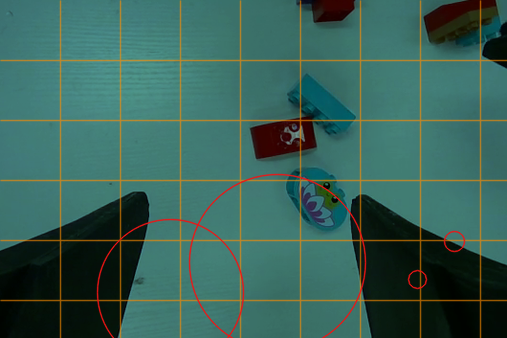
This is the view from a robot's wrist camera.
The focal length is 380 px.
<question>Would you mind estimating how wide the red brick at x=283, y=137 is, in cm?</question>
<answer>3.2</answer>
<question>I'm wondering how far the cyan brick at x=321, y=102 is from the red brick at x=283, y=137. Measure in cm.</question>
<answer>4.8</answer>
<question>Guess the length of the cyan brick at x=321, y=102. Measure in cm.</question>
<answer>6.4</answer>
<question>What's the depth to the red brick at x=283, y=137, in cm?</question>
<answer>35.4</answer>
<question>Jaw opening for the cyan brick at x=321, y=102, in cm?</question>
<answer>3.0</answer>
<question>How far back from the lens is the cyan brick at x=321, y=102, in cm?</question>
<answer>34.7</answer>
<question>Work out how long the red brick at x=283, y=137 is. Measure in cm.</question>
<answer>6.1</answer>
